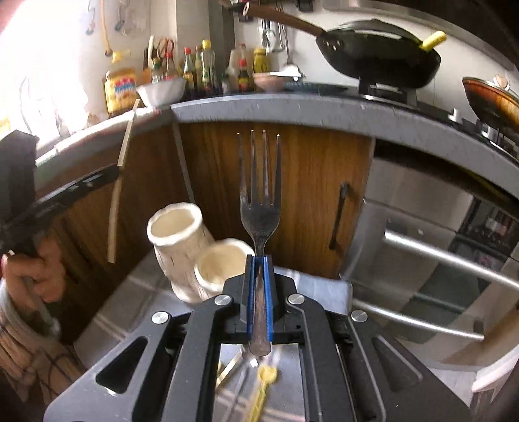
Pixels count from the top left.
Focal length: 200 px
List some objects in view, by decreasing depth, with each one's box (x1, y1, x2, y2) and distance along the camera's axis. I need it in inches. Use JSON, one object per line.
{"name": "glass sauce bottle", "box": [238, 58, 250, 93], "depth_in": 28.5}
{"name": "glass sauce bottle", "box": [183, 47, 196, 99], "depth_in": 24.3}
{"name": "glass sauce bottle", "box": [201, 40, 215, 95], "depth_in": 23.1}
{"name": "white bowl", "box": [137, 77, 186, 107], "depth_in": 21.1}
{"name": "white ceramic cup", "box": [194, 238, 254, 296], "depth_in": 10.8}
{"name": "white ceramic cup", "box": [147, 203, 214, 303], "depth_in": 9.4}

